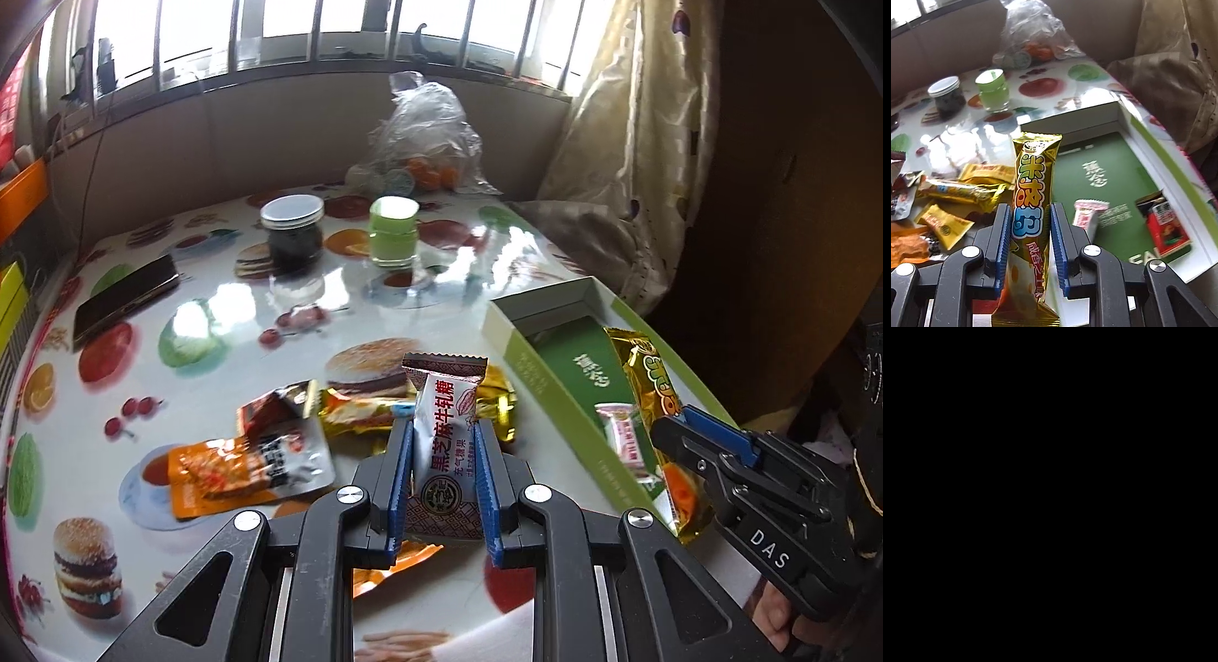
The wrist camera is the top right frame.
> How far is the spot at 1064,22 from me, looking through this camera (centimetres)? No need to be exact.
57cm
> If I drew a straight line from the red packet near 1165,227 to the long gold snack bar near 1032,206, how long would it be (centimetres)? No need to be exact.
13cm
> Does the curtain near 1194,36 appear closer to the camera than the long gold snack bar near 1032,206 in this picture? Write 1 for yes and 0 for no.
0
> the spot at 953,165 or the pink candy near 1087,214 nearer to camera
the pink candy near 1087,214
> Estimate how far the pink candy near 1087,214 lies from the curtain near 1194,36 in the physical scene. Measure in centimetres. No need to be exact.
55cm
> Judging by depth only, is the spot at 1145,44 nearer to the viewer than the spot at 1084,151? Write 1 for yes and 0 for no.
0
